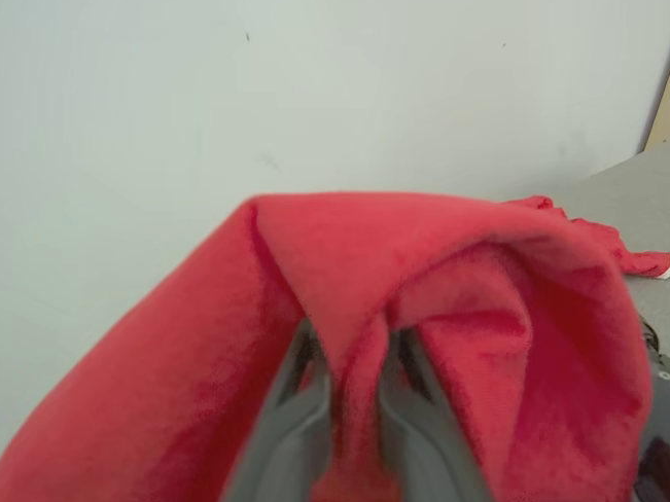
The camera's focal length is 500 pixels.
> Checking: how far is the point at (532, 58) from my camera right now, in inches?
41.9 inches
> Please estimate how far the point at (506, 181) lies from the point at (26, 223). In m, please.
0.993 metres
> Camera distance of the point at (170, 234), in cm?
68.3 centimetres
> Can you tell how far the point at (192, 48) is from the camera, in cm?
61.8 centimetres
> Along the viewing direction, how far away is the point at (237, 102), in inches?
26.7 inches
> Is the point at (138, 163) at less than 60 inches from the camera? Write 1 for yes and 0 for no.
1
